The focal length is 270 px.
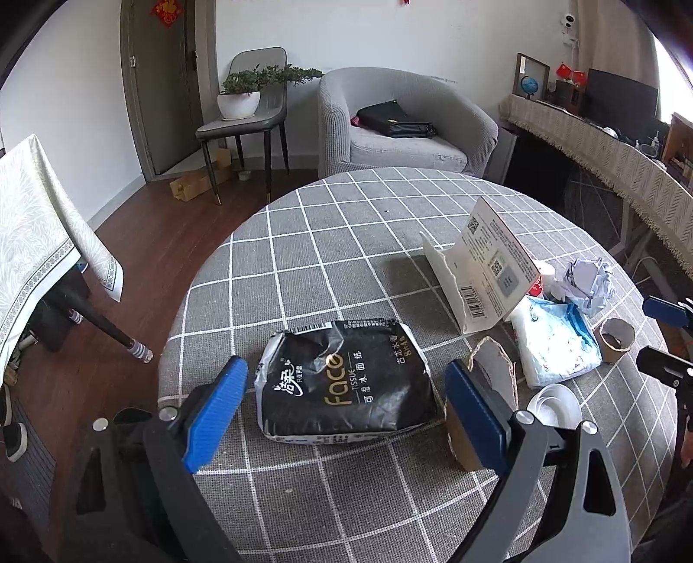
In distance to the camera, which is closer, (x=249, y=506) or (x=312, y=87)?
(x=249, y=506)

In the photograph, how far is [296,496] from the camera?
0.09 meters

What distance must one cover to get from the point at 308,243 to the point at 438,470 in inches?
6.79

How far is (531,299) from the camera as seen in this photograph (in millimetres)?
137

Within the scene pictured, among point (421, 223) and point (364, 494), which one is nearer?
point (364, 494)

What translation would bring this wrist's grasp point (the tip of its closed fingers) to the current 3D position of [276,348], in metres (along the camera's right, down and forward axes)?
(-0.031, -0.006, -0.012)

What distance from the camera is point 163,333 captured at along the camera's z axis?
72.1cm

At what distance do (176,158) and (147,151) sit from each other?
0.37 metres

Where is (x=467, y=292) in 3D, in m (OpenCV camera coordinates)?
(0.084, 0.004, 0.167)

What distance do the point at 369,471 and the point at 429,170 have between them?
0.34 meters

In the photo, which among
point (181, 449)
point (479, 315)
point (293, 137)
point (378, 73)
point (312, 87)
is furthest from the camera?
point (293, 137)

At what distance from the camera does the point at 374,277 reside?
17.8 cm

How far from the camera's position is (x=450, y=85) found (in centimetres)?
108.2

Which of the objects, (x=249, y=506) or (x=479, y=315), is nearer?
(x=249, y=506)

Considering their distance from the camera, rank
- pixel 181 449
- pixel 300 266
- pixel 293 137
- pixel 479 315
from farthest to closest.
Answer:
pixel 293 137 → pixel 300 266 → pixel 479 315 → pixel 181 449

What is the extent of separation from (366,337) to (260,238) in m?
0.13

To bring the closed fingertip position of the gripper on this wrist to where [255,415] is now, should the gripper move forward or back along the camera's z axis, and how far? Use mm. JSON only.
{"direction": "back", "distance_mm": 19}

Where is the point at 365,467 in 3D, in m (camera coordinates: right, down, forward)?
(0.009, 0.079, 0.097)

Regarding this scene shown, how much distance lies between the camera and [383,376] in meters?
0.11

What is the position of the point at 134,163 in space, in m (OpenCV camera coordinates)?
(-1.679, -0.993, 1.457)

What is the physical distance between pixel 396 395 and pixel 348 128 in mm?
918

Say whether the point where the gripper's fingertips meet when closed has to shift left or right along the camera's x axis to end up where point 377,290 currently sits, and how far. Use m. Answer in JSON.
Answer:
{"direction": "right", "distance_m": 0.022}

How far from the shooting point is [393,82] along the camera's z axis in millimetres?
1054

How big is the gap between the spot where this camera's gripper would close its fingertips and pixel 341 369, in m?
0.02

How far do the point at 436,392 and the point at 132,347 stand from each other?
82.6 cm

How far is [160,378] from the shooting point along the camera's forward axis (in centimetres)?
11.8

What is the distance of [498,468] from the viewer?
5.4 centimetres
